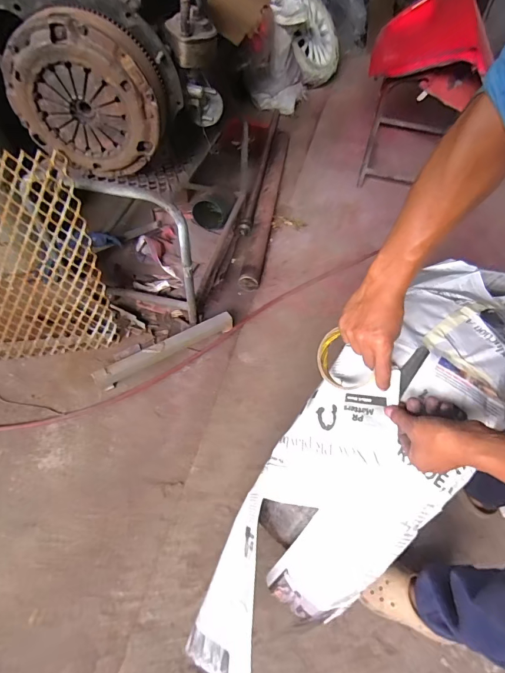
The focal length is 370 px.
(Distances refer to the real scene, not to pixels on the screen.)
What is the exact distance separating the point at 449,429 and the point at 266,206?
1495 millimetres

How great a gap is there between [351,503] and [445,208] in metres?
0.380

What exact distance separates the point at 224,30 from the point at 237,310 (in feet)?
3.704

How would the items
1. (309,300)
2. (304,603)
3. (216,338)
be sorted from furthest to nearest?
(309,300) → (216,338) → (304,603)

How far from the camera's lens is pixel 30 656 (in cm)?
80.9

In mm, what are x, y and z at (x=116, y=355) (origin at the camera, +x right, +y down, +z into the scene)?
(-454, 58, 1260)

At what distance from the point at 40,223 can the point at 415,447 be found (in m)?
0.935

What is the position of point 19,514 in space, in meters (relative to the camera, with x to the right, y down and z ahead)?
(-0.577, 0.437, 0.968)

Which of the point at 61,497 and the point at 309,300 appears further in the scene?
the point at 309,300

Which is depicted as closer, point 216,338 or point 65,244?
point 65,244

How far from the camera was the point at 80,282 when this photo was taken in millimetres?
1062

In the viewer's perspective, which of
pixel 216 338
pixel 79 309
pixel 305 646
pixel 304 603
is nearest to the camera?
pixel 304 603

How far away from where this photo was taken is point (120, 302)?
1.358m

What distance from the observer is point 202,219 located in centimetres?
160.0

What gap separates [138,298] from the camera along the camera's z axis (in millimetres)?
1281

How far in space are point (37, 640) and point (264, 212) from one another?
5.075 feet

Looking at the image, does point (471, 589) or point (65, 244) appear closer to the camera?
point (471, 589)

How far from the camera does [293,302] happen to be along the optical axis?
1419mm

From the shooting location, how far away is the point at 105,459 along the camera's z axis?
1052 mm

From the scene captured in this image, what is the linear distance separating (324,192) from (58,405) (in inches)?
60.78

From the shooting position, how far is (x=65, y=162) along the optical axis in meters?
0.828

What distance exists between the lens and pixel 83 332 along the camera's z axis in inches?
47.23

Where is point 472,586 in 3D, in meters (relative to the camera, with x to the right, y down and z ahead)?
(0.327, 0.368, 0.567)
